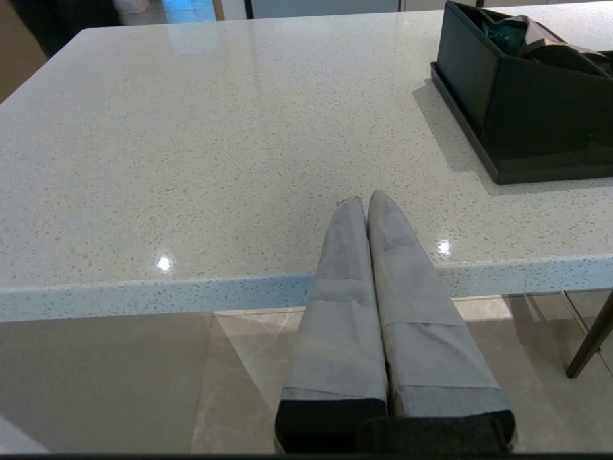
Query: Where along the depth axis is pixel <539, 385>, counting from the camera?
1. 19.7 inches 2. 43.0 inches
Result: 2.
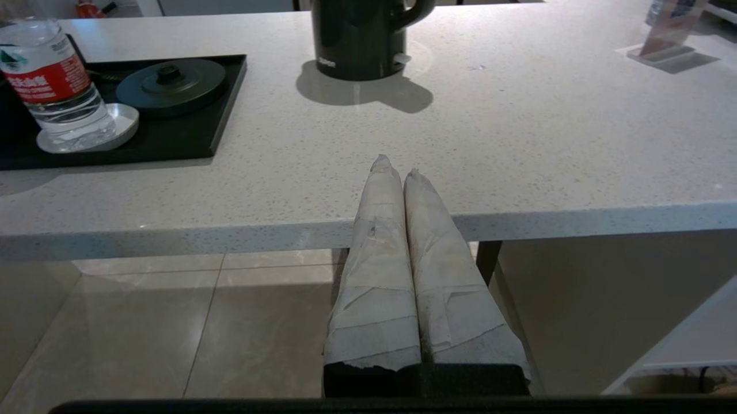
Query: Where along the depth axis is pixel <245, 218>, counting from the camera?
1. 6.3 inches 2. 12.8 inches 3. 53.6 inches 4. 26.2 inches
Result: 2.
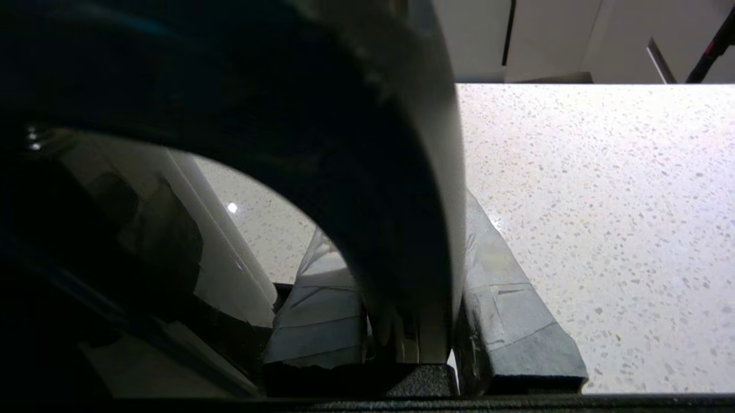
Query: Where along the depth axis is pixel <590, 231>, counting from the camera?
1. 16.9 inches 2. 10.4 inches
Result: 2.
